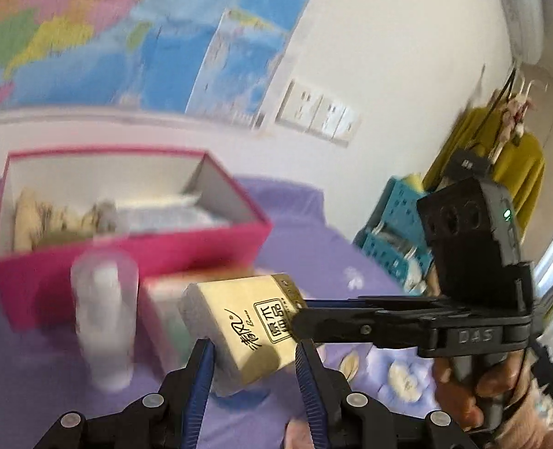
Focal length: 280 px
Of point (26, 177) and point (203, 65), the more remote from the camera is point (203, 65).
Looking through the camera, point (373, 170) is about 827 mm away.
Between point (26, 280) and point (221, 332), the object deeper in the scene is point (26, 280).
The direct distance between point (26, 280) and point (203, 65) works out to 358 mm.
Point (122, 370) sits 166 mm from the camera.
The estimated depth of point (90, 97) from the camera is 286 mm.
